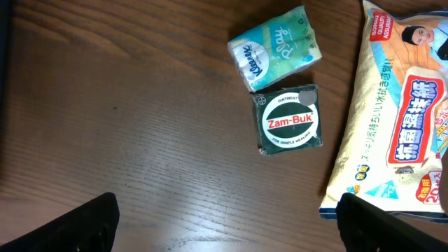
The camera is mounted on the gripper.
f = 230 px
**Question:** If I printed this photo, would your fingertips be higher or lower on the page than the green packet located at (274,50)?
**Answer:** Lower.

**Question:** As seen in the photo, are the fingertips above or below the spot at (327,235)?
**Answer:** Above.

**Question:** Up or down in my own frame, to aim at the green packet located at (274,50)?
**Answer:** Up.

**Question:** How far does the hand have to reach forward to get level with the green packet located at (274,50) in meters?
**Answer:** 0.142 m.

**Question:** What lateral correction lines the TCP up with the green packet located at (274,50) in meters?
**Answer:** Right: 0.044 m.

